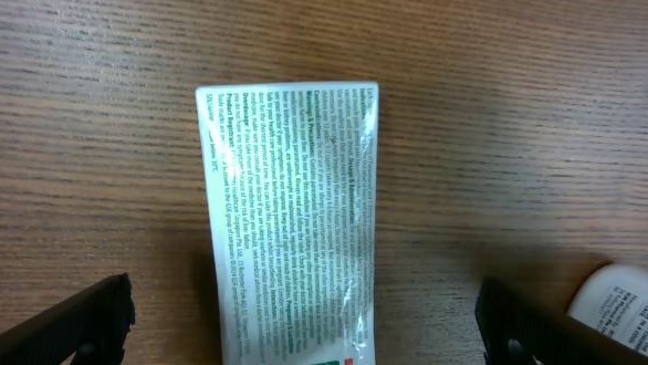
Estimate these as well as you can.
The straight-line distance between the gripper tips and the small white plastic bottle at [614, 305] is 131 mm.
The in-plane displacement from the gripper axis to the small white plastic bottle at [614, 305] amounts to 121 mm right and 38 mm down.
